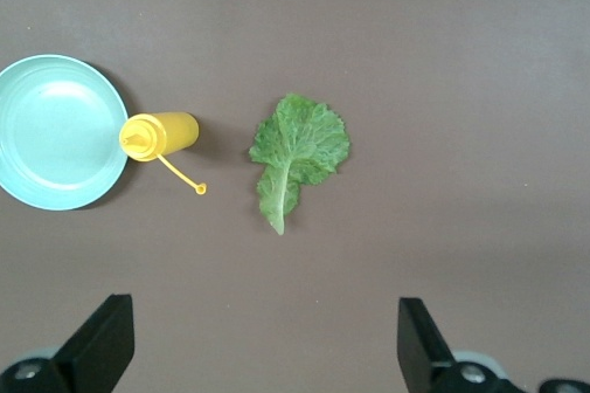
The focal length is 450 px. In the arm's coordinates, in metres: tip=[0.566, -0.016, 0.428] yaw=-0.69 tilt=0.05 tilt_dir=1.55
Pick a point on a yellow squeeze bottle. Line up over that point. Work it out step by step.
Yellow squeeze bottle: pixel (150, 136)
Where the gripper would land: (299, 166)
Gap right in the image: about -0.142 m
Gap up in the image: about 0.049 m
Image right, in the arm's axes = (cos(yaw), sin(yaw)) = (cos(-0.69), sin(-0.69)) = (0.771, -0.637)
Image up, in the arm's axes = (-sin(yaw), cos(yaw)) = (0.637, 0.771)
Move = gap right * image right + gap up * image up = -0.142 * (0.771, -0.637) + 0.049 * (0.637, 0.771) = (-0.078, 0.128) m
New position = tip + move = (0.566, -0.016) + (-0.078, 0.128) = (0.488, 0.112) m
Length of the move = sqrt((-0.078)^2 + 0.128^2) = 0.150 m
Lined up already (within 0.02 m)? 0.150 >= 0.02, so no
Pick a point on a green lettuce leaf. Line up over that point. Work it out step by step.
Green lettuce leaf: pixel (300, 144)
Where the gripper would land: (299, 166)
Gap right in the image: about 0.002 m
Gap up in the image: about 0.029 m
Image right, in the arm's axes = (cos(yaw), sin(yaw)) = (cos(-0.69), sin(-0.69)) = (0.771, -0.637)
Image up, in the arm's axes = (-sin(yaw), cos(yaw)) = (0.637, 0.771)
Move = gap right * image right + gap up * image up = 0.002 * (0.771, -0.637) + 0.029 * (0.637, 0.771) = (0.020, 0.021) m
New position = tip + move = (0.566, -0.016) + (0.020, 0.021) = (0.586, 0.005) m
Length of the move = sqrt(0.020^2 + 0.021^2) = 0.029 m
Lined up already (within 0.02 m)? 0.029 >= 0.02, so no
